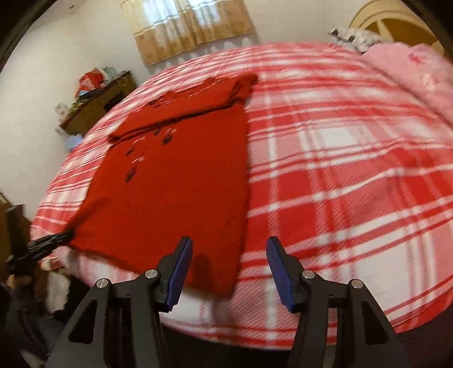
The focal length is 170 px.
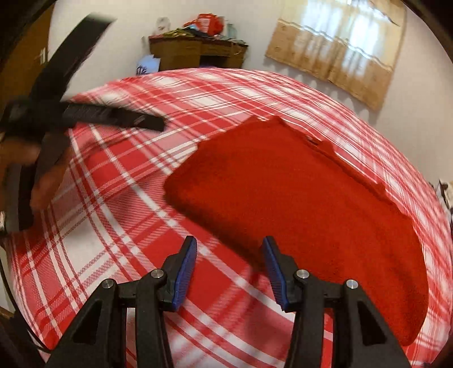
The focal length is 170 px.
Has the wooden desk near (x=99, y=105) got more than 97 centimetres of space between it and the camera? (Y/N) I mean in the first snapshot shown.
Y
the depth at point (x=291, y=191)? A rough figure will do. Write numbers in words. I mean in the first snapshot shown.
fifteen centimetres
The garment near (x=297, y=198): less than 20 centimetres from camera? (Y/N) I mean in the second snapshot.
Y
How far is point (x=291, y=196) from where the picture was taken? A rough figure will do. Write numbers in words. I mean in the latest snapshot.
sixteen centimetres
